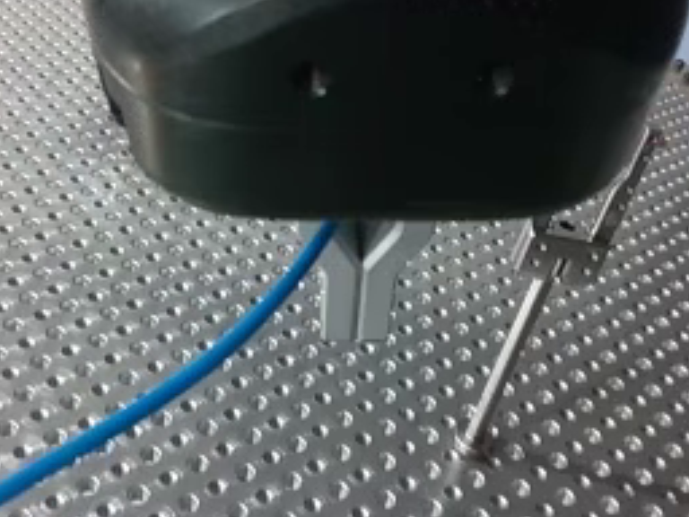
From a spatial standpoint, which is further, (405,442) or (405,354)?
(405,354)

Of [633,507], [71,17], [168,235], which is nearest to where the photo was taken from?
[633,507]

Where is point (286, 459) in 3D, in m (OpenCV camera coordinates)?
(-0.025, 0.086, 0.349)

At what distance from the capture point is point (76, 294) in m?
0.40

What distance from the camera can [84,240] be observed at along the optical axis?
1.443ft

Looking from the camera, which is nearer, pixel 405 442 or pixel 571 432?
pixel 405 442

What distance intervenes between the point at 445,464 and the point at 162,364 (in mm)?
137

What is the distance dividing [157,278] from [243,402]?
0.10 meters

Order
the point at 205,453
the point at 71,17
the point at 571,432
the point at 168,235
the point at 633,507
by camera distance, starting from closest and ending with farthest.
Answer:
the point at 205,453, the point at 633,507, the point at 571,432, the point at 168,235, the point at 71,17

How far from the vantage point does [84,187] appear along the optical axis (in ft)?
1.57

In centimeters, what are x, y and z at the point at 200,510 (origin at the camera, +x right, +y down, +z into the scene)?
(-5.7, 10.0, 32.0)

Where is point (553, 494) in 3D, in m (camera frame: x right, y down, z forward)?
(0.092, 0.104, 0.364)

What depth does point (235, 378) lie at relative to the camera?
14.99 inches

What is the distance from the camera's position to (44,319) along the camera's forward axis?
391 millimetres

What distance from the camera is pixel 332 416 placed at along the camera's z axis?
37.4 centimetres

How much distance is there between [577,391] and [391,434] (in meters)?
0.11

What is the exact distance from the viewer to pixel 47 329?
381 mm

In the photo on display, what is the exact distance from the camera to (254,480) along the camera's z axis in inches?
13.27

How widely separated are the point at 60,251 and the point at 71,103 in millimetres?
165

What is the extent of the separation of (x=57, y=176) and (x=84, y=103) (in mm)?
94

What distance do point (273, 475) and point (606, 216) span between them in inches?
6.61

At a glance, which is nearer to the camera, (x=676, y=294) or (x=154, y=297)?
(x=154, y=297)

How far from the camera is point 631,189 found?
11.56 inches
